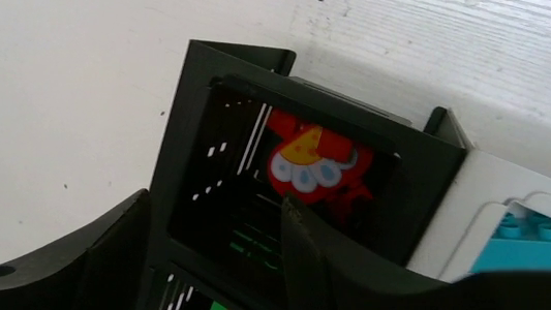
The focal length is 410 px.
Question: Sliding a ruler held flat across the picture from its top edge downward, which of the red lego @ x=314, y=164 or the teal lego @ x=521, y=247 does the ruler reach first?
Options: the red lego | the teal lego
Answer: the red lego

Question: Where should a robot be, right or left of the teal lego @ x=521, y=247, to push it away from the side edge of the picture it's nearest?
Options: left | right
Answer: right

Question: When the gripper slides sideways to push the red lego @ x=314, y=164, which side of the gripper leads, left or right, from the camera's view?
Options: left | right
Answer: right

